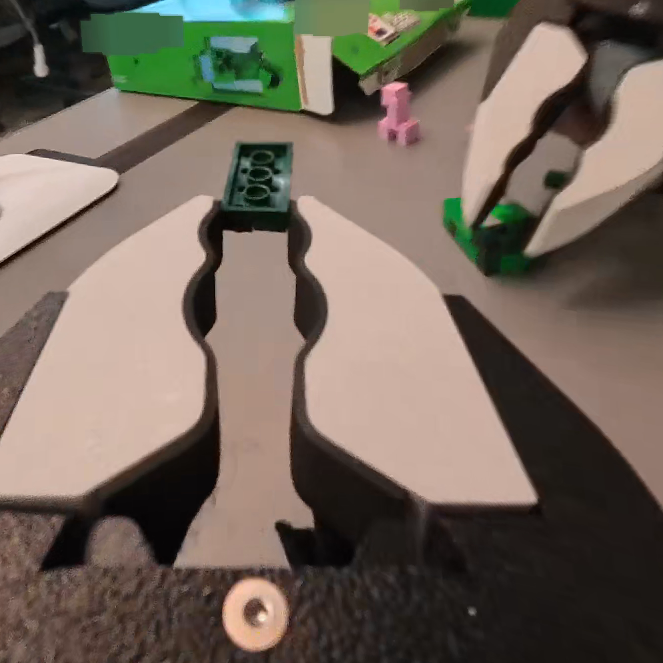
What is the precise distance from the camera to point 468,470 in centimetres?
7.4

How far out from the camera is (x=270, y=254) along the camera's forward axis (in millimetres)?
294

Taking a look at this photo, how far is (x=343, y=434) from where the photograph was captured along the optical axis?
2.95 inches

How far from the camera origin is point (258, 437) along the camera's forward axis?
209 mm

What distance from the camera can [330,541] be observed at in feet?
0.592

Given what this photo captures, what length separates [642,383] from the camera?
22.1 cm

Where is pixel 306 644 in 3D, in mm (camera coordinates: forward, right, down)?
(53, -3, 27)

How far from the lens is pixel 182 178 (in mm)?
372

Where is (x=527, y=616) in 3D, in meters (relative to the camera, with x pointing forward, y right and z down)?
(0.059, 0.017, 0.025)

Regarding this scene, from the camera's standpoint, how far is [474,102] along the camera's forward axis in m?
0.429

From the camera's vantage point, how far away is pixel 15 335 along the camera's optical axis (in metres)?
0.080
